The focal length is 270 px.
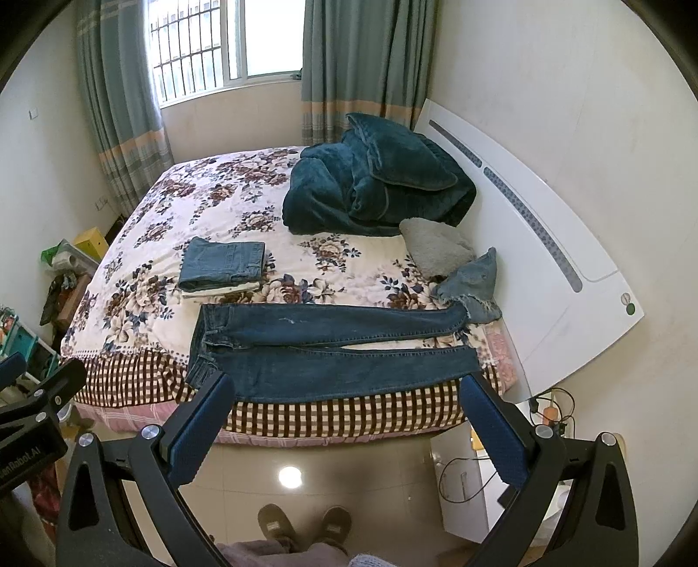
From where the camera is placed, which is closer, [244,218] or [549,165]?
[549,165]

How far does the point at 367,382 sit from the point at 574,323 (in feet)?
1.97

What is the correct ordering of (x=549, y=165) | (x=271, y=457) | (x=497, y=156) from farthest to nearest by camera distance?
(x=271, y=457)
(x=497, y=156)
(x=549, y=165)

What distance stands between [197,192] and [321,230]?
0.76m

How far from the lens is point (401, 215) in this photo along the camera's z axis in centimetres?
100.7

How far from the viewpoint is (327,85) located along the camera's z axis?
1.26m

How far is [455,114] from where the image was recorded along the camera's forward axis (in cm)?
102.9

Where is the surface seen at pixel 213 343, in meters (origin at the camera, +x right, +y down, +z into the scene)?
(-0.357, 0.119, 0.673)

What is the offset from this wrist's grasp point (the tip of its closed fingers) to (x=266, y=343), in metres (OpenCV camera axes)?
(-0.209, 0.081, 0.572)

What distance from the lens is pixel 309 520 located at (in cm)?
95.4

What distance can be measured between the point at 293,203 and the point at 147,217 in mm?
810

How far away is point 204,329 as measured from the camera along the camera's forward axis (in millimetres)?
710

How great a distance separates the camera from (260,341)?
69.9 centimetres

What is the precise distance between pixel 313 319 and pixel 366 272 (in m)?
0.25

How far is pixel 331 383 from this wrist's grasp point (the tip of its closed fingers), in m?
0.58

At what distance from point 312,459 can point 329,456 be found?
8.6 cm

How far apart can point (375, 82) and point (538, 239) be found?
1.35 metres

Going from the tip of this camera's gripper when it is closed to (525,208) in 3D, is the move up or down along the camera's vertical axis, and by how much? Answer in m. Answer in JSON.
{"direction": "up", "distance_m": 0.334}

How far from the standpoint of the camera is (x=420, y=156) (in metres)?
0.92

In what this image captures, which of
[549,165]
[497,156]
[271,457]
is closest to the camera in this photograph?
[549,165]

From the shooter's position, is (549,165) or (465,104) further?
(465,104)

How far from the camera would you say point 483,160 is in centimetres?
88.8

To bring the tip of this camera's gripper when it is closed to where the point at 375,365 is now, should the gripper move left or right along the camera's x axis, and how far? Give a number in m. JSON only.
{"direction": "right", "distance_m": 0.083}

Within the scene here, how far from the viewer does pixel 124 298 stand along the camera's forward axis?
768 mm

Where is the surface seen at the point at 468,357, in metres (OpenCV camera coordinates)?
(0.379, 0.177, 0.756)

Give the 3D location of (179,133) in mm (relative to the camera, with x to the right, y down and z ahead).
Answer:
(-1223, -1233, 1455)

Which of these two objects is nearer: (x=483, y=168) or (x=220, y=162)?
(x=483, y=168)
